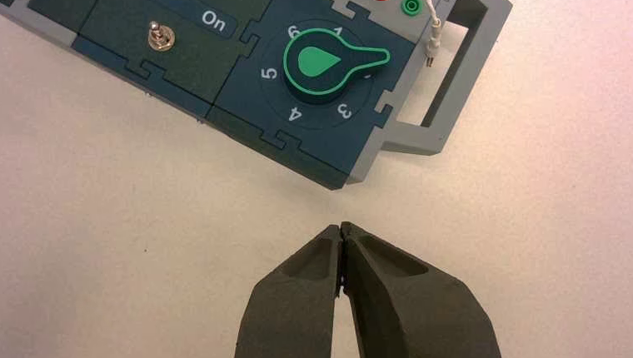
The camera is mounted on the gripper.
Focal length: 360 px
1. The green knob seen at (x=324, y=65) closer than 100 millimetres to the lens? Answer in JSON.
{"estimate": false}
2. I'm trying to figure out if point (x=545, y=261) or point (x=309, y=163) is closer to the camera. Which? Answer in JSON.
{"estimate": "point (x=309, y=163)"}
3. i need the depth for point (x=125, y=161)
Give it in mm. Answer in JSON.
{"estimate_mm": 312}
